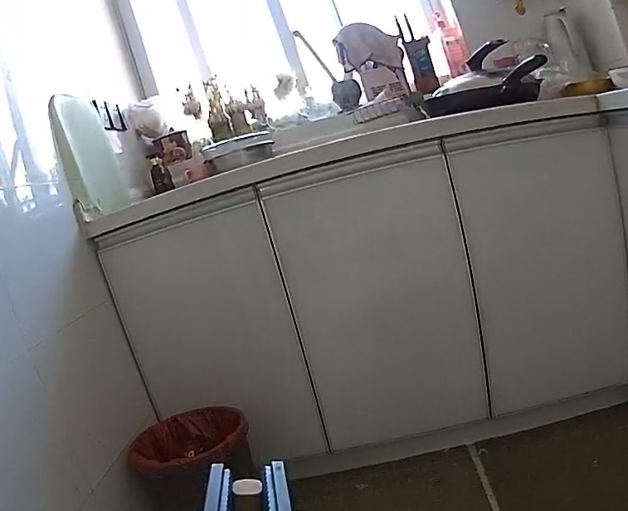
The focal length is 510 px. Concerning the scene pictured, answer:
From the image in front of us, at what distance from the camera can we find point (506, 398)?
113.2 cm

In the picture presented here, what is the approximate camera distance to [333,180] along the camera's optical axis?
3.465 ft

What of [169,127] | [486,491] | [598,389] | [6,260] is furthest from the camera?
[169,127]

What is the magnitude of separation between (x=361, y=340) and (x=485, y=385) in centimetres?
32.0

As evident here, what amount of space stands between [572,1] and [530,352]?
113.3 cm

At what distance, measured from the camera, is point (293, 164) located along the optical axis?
41.12 inches

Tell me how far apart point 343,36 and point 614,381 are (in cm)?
111.5

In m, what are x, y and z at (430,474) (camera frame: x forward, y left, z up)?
(1.108, -0.288, -0.502)

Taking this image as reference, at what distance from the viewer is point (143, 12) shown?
1.66 metres

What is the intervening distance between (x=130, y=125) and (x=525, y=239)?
1.18 meters

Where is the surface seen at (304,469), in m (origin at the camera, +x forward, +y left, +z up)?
(1.200, 0.018, -0.531)

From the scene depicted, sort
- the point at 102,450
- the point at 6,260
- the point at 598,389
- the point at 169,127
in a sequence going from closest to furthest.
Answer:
the point at 6,260, the point at 102,450, the point at 598,389, the point at 169,127

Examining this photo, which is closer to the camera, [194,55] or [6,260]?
[6,260]

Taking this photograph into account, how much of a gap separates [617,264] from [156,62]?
5.102 ft

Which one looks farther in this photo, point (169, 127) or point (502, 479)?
point (169, 127)

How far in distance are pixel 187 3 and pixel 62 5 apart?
1.692 ft

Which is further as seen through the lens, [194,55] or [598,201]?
[194,55]

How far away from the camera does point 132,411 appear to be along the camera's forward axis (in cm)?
107.1

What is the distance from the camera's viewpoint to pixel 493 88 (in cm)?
111.6

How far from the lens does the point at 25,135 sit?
0.93 meters

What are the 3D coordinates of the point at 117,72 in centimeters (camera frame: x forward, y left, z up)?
(152.1, 61.4, 62.4)

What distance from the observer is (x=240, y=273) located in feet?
3.61

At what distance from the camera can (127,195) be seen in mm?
1307
